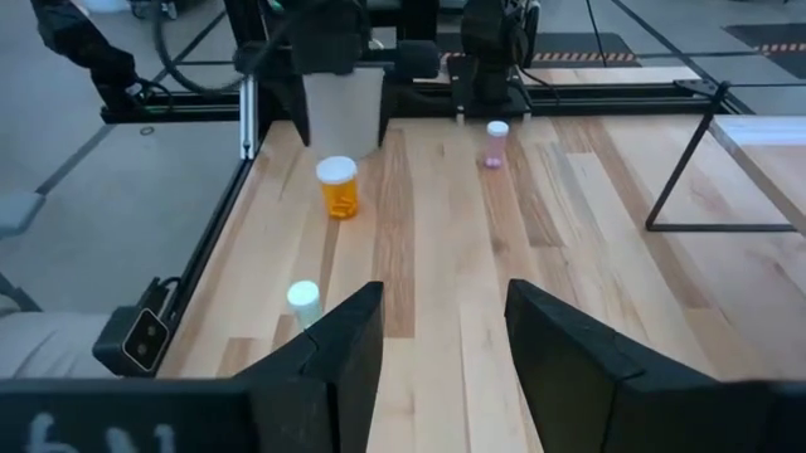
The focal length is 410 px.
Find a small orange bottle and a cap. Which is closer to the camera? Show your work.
Small orange bottle: pixel (336, 169), depth ≈ 46.3 cm
Cap: pixel (304, 291), depth ≈ 34.8 cm
Comparison: 34.8 < 46.3
Answer: cap
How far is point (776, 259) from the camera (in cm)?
44.1
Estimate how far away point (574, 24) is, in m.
3.22
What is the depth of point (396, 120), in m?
0.66
